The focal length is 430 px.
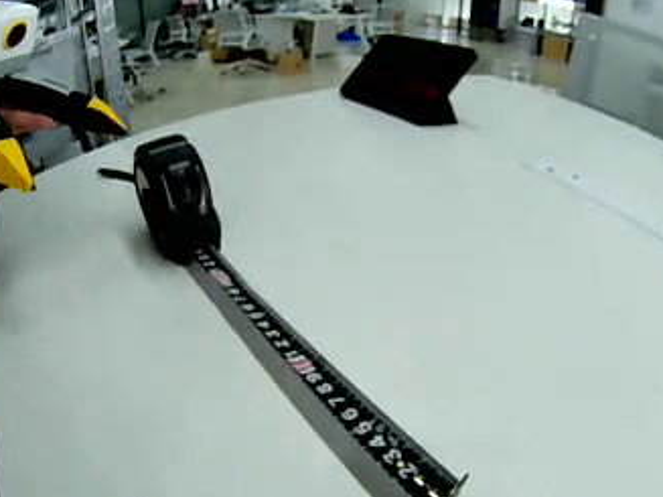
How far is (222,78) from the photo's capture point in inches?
161.02

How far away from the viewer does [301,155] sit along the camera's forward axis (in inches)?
18.68

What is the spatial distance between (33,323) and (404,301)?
0.869 ft

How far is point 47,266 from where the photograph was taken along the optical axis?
0.313 metres

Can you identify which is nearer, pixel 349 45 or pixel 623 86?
pixel 623 86

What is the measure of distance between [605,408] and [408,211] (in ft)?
0.745

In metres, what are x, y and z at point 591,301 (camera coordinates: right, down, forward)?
(0.190, 0.034, 0.272)

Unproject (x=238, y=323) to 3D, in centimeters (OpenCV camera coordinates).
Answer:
(-5.6, 4.4, 24.8)

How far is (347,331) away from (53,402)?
7.14 inches

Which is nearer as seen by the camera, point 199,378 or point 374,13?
point 199,378

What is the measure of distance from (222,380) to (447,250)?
7.52 inches

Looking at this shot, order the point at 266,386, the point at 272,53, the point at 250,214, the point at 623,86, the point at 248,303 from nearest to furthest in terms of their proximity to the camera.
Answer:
the point at 266,386 < the point at 248,303 < the point at 250,214 < the point at 623,86 < the point at 272,53

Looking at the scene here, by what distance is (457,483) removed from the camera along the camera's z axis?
0.503 ft

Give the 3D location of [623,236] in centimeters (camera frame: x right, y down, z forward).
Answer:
(28.2, -2.0, 34.8)

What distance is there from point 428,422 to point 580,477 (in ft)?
0.281

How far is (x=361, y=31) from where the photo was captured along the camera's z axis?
4.697 meters

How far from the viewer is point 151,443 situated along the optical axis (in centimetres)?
18.3

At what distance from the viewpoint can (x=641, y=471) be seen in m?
0.159

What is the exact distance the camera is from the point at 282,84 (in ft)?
12.247

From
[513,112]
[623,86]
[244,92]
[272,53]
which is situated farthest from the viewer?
[272,53]

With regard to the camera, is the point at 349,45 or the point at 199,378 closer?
the point at 199,378

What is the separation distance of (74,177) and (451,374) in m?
0.496

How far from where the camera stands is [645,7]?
336.3 cm
